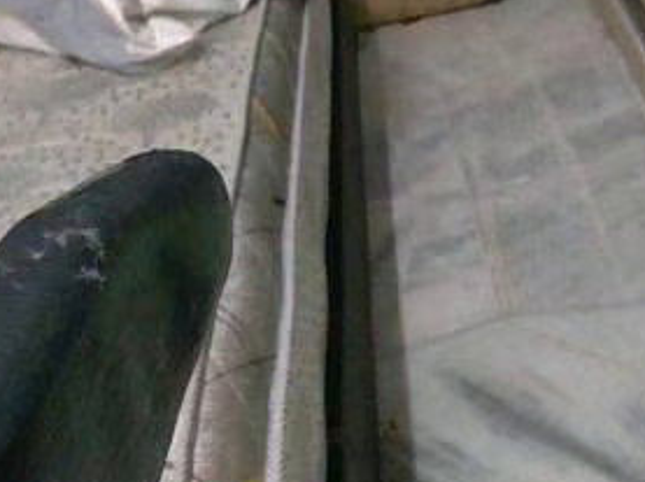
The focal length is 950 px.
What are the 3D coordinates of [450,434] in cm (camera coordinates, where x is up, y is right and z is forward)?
(-21.0, 14.1, 104.9)

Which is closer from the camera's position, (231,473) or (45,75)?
(231,473)

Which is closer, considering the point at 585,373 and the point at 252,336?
the point at 252,336

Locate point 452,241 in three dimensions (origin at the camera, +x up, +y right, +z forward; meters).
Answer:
(0.000, 0.175, 1.267)

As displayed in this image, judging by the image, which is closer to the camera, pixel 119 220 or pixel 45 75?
pixel 119 220

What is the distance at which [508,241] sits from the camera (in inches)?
48.80

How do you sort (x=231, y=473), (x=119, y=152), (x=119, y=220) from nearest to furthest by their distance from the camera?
(x=119, y=220) → (x=231, y=473) → (x=119, y=152)

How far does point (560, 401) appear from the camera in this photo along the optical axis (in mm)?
1039

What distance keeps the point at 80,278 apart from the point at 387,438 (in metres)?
1.021

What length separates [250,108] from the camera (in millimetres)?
893

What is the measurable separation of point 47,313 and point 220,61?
91.1 cm

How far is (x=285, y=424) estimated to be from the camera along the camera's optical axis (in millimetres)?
686

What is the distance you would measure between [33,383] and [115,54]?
95.1 centimetres

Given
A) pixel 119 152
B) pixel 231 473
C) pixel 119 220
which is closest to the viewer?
pixel 119 220

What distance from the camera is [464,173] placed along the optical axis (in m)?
1.362

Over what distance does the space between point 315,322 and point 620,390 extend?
0.380 m

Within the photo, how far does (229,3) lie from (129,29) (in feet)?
0.392

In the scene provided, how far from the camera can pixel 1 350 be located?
2.59 inches

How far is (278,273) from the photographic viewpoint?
0.781 m

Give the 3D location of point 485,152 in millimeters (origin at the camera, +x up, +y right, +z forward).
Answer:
(130, 241, 1385)

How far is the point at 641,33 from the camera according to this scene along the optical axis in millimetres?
1356

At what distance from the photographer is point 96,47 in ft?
3.227

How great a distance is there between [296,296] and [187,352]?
686 millimetres
